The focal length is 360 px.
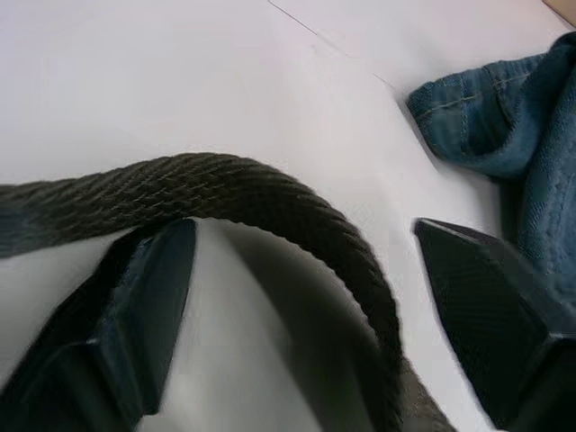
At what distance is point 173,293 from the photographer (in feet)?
0.243

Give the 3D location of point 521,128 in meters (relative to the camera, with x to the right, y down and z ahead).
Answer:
(0.107, -0.039, 0.160)

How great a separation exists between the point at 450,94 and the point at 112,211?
161 mm

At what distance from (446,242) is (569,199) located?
0.115 meters

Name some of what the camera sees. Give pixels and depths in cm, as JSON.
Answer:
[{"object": "long dark brown braided belt", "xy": [271, 202], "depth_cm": 8.6}]

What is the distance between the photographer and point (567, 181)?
152mm

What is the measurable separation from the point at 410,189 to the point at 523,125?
0.067m

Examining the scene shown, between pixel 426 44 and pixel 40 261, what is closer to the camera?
pixel 40 261

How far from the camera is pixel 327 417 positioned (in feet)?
0.298

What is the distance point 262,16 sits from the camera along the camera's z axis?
0.160 meters

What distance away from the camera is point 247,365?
9.0cm

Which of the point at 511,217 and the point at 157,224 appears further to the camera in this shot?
the point at 511,217

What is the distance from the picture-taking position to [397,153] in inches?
5.99

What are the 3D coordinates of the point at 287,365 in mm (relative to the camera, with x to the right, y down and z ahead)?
(0, 40, 93)

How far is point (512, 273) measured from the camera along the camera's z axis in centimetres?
6.3

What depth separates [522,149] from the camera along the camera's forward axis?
16.1 cm

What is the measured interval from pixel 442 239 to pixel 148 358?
66 mm
